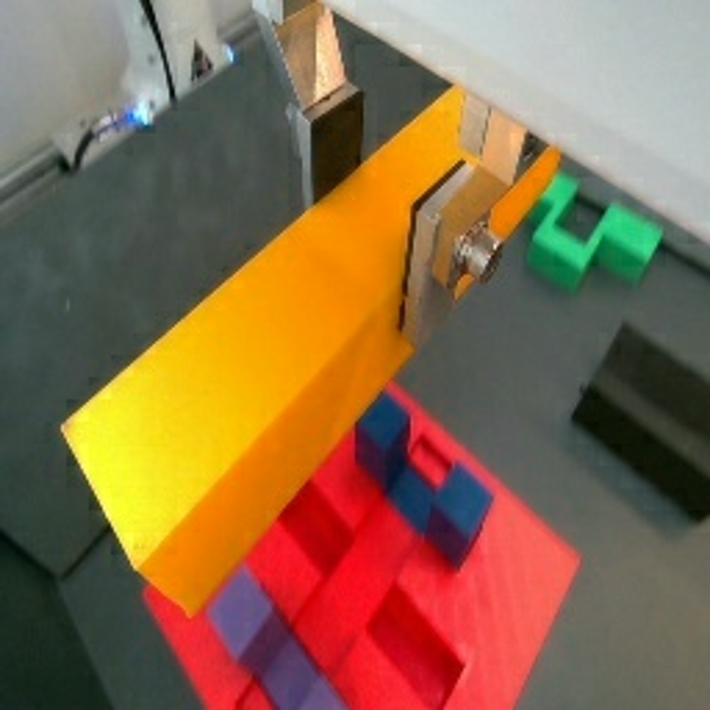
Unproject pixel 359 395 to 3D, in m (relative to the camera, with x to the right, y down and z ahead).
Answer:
(0.004, 0.010, 0.155)

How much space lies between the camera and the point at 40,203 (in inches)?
14.39

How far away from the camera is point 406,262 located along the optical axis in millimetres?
137

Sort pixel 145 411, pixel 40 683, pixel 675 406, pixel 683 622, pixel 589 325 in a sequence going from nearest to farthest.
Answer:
1. pixel 145 411
2. pixel 40 683
3. pixel 683 622
4. pixel 675 406
5. pixel 589 325

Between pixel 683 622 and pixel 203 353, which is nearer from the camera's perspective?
pixel 203 353

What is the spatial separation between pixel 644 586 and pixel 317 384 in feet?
1.20

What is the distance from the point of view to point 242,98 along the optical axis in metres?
0.45

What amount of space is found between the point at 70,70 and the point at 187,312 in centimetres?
59.8

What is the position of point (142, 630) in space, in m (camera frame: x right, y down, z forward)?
(-0.171, 0.172, 0.361)

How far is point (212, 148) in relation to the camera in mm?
440

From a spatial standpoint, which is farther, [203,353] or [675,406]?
[675,406]

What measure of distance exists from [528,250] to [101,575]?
52.3cm

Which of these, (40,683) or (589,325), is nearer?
(40,683)

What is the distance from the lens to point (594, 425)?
15.99 inches

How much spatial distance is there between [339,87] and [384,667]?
270 millimetres

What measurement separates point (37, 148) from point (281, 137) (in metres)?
0.57

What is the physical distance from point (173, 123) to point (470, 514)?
377 mm

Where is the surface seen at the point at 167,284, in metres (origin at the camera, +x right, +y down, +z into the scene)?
(-0.174, -0.054, 0.422)

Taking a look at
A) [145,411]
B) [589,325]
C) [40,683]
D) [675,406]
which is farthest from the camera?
[589,325]

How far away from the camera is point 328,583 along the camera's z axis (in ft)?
1.07

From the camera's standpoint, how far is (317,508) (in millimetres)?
374

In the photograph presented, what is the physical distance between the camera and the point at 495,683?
0.932 ft

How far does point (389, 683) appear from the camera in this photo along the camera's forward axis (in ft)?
0.94
